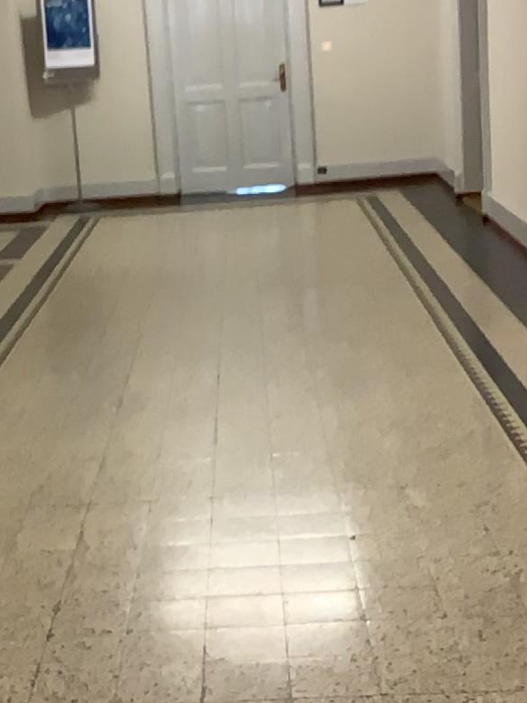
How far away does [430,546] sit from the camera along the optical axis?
4166mm

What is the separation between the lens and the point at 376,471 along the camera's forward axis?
15.8 feet

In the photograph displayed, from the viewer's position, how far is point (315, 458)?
4.98 meters

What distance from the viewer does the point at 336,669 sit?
3448 millimetres

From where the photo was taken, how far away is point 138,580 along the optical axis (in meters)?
4.01
